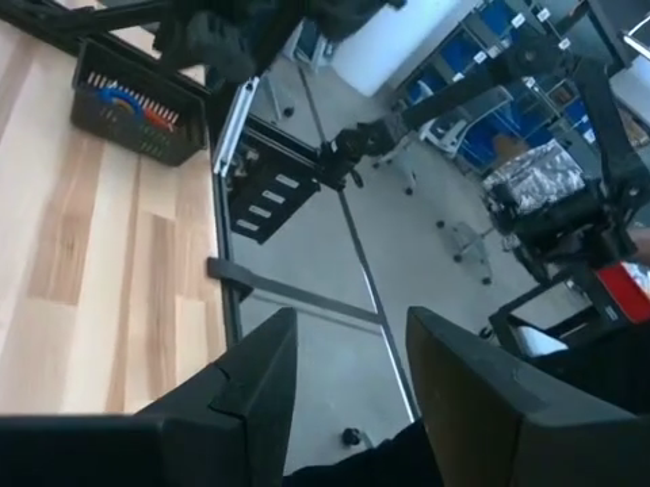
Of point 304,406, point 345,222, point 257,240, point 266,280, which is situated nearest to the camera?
point 257,240

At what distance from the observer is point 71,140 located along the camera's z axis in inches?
18.41

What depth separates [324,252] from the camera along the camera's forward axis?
2453 millimetres

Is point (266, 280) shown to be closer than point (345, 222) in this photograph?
Yes

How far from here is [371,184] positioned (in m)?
3.47

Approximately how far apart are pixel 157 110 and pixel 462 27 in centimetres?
453.7

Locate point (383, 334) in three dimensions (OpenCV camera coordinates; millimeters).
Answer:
(311, 486, 2332)

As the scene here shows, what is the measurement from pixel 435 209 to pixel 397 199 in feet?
2.13

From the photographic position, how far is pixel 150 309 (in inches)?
15.91

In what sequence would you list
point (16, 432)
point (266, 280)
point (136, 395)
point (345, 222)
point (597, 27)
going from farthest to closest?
1. point (597, 27)
2. point (345, 222)
3. point (266, 280)
4. point (136, 395)
5. point (16, 432)

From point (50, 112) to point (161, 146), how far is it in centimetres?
11.9

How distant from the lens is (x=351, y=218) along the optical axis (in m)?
2.90

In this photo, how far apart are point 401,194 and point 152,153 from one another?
3.38m

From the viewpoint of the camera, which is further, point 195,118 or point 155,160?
point 195,118

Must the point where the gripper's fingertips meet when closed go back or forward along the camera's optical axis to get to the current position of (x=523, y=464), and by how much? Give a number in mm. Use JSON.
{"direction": "back", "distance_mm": 51}

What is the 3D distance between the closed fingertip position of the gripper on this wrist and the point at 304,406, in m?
1.67

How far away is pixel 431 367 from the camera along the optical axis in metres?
0.09

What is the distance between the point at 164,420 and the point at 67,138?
0.52 meters

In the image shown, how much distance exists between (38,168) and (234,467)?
1.518ft

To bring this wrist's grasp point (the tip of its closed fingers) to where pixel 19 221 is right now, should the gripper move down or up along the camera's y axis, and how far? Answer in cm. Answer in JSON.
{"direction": "up", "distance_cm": 3.9}

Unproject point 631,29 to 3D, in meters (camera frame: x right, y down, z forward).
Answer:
(3.281, -2.298, 4.723)

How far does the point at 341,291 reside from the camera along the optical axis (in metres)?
2.32

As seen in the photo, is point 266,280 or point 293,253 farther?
point 293,253

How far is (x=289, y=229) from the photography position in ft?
7.73

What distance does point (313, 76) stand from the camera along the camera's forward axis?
403.7 cm

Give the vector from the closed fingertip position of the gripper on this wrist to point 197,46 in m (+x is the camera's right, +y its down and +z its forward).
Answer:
(-0.105, -0.169, 0.219)

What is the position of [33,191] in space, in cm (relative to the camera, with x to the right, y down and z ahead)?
(-27.0, -4.8, 39.7)
